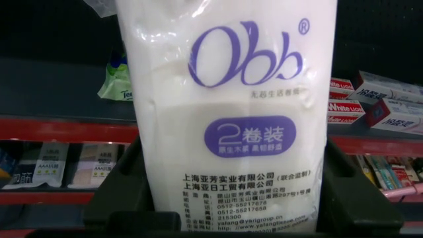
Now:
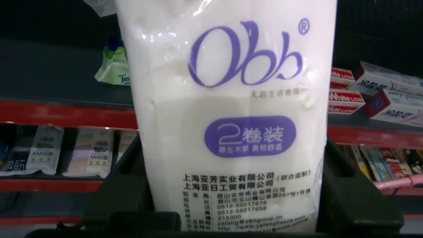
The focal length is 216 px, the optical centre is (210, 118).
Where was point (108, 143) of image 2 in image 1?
[112, 155]
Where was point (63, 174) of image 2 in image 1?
[68, 186]
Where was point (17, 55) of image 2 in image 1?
[25, 74]
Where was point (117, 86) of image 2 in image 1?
[120, 102]
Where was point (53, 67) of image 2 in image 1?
[59, 85]
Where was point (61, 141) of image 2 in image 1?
[66, 155]
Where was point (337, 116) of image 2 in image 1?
[337, 125]
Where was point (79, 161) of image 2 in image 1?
[84, 173]
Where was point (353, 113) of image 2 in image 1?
[353, 122]
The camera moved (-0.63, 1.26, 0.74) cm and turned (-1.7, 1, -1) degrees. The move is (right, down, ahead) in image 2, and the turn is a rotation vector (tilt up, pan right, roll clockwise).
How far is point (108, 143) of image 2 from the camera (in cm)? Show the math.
In image 1: (112, 155)
Lens distortion: small
Without the rotation = (112, 155) rotated by (1.7, -1, 1) degrees = (107, 147)
Parallax in y = 147 − 143 = 4 px, too small to triangulate
Depth by eye ≈ 72.8 cm
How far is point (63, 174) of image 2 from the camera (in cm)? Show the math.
In image 1: (68, 186)
Lens distortion: small
Without the rotation = (68, 186) rotated by (1.7, -1, 1) degrees = (63, 177)
Parallax in y = 177 − 174 = 3 px, too small to triangulate
Depth by eye ≈ 65.7 cm
